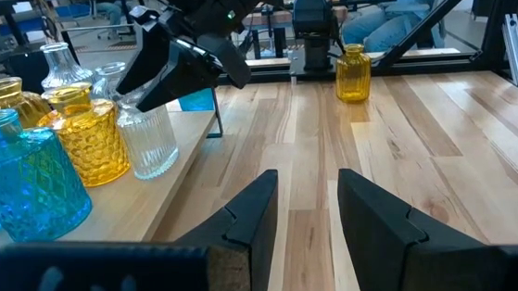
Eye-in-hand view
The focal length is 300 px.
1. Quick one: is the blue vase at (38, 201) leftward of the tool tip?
yep
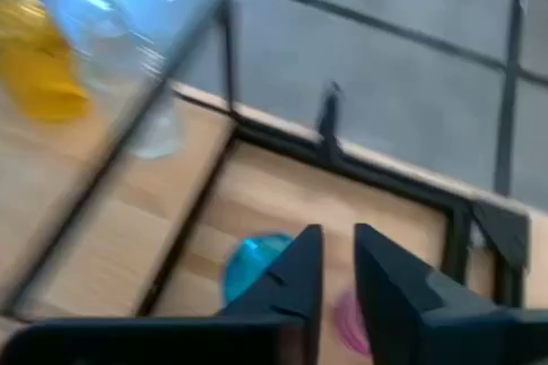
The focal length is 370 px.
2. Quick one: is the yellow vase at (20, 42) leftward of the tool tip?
yep
